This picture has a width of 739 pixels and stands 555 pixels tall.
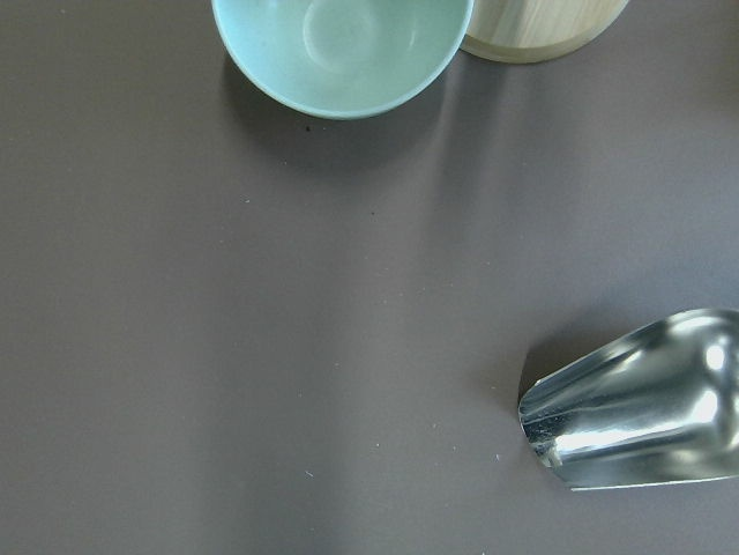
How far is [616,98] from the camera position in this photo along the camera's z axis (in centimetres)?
32.7

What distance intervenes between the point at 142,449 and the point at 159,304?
0.094 metres

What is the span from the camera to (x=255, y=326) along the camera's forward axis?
0.337 m

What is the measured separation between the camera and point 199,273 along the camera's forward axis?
33.6 cm

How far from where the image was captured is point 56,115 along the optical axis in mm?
334

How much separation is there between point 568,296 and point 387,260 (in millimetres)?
115

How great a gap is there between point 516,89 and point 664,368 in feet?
0.610

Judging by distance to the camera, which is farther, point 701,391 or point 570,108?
point 570,108

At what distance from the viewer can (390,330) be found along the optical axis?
0.336 m

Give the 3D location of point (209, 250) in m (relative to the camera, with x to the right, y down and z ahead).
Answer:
(-0.101, -0.016, 0.335)

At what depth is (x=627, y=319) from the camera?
332mm

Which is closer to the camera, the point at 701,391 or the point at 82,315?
the point at 701,391

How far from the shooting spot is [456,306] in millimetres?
334

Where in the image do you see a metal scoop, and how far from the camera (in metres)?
[647,406], 0.311 metres

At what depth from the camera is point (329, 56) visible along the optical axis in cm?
31.9

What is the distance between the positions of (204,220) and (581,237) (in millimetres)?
235

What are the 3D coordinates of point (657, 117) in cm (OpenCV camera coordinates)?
(17.6, -9.7, 32.7)
